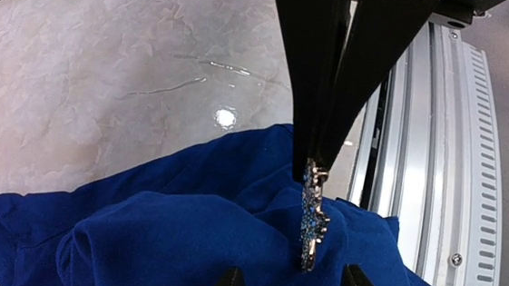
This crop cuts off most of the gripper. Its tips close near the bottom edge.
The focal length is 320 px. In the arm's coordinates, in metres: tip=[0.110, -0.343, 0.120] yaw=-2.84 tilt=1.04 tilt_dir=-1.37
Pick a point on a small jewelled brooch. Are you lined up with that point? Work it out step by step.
Small jewelled brooch: pixel (311, 217)
Where the gripper would land, going straight down: (281, 282)
Error right in the picture ≈ 0.006 m
Error up in the picture ≈ 0.019 m
Picture right, in the arm's axes = (cos(yaw), sin(yaw)) = (cos(-2.84), sin(-2.84)) = (-0.955, -0.297)
Picture up, in the arm's axes = (-sin(yaw), cos(yaw)) = (0.297, -0.955)
Move = error right * picture right + error up * picture up = 0.006 * (-0.955, -0.297) + 0.019 * (0.297, -0.955) = (0.000, -0.020) m
Target = tip + move = (0.110, -0.343) + (0.000, -0.020) = (0.110, -0.363) m
Distance to move = sqrt(0.000^2 + (-0.020)^2) = 0.02000 m
Lined up (within 0.02 m)? 0.02000 >= 0.02, so no
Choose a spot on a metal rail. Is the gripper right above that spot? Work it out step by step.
Metal rail: pixel (450, 172)
Where the gripper would land, going straight down: (281, 282)
Error right in the picture ≈ 0.164 m
Error up in the picture ≈ 0.092 m
Picture right, in the arm's axes = (cos(yaw), sin(yaw)) = (cos(-2.84), sin(-2.84)) = (-0.955, -0.297)
Picture up, in the arm's axes = (-sin(yaw), cos(yaw)) = (0.297, -0.955)
Move = error right * picture right + error up * picture up = 0.164 * (-0.955, -0.297) + 0.092 * (0.297, -0.955) = (-0.129, -0.137) m
Target = tip + move = (0.110, -0.343) + (-0.129, -0.137) = (-0.019, -0.480) m
Distance to move = sqrt((-0.129)^2 + (-0.137)^2) = 0.188 m
Lined up (within 0.02 m)? 0.188 >= 0.02, so no
